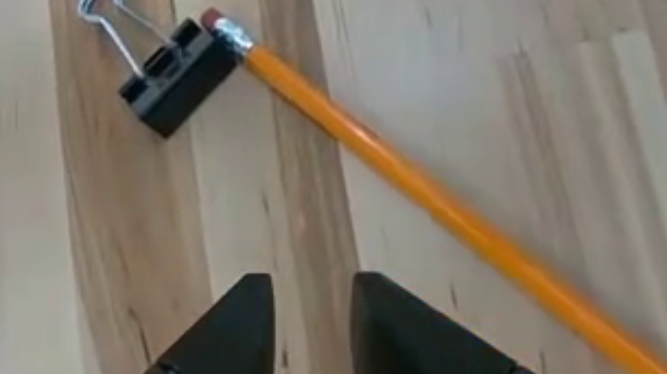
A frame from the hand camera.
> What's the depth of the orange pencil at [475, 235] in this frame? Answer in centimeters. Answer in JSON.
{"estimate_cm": 19.6}
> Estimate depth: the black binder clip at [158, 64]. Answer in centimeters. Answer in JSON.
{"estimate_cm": 21.6}
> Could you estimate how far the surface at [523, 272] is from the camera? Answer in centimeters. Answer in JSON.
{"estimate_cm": 19.3}
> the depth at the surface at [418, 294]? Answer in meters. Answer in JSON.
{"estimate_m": 0.199}
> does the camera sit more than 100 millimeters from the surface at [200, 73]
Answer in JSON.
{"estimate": true}
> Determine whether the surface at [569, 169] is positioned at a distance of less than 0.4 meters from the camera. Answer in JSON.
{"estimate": true}
